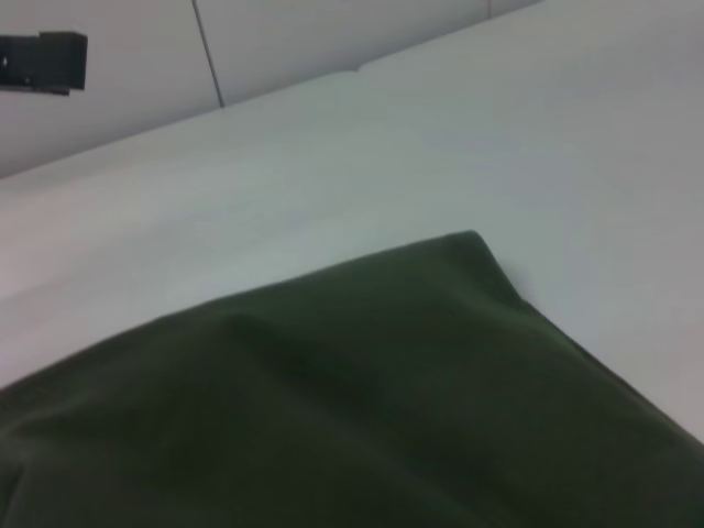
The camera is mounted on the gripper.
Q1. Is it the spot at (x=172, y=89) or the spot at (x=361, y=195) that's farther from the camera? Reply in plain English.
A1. Of the spot at (x=172, y=89) and the spot at (x=361, y=195), the more distant from the viewpoint is the spot at (x=172, y=89).

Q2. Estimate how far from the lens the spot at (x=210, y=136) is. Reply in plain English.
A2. Along the camera's viewing axis, the spot at (x=210, y=136) is 67.6 cm out.

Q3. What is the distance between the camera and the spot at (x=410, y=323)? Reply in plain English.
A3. The estimated depth of the spot at (x=410, y=323) from the camera is 34.3 cm.

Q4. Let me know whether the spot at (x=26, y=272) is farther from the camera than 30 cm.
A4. Yes

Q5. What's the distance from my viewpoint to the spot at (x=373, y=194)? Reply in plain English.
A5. The spot at (x=373, y=194) sits 49.8 cm from the camera.

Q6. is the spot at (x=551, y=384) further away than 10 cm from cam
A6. Yes

